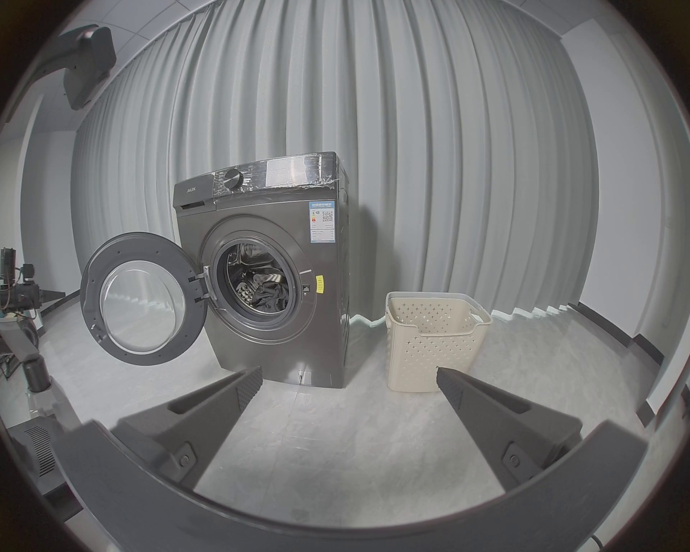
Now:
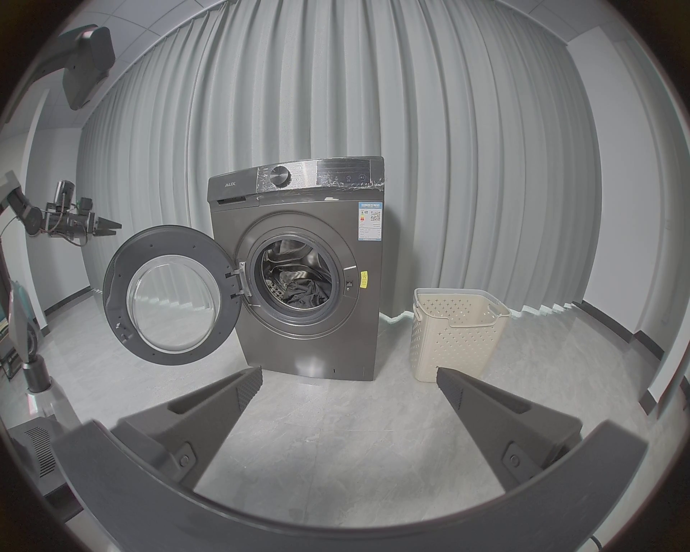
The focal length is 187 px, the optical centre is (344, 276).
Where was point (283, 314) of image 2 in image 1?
[246, 318]
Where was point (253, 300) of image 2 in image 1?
[219, 304]
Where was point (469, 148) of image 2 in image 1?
[452, 143]
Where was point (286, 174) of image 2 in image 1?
[238, 176]
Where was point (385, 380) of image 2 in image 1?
[356, 387]
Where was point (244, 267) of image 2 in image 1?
[208, 271]
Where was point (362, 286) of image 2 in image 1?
[319, 291]
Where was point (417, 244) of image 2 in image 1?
[397, 245]
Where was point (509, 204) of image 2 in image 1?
[497, 201]
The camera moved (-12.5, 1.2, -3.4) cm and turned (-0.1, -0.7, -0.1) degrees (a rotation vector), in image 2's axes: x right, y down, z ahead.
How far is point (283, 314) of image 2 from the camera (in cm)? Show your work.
In image 1: (246, 318)
Lens distortion: too large to triangulate
Depth ≈ 67.5 cm
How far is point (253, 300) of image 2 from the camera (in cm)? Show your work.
In image 1: (219, 304)
Lens distortion: too large to triangulate
Depth ≈ 66.5 cm
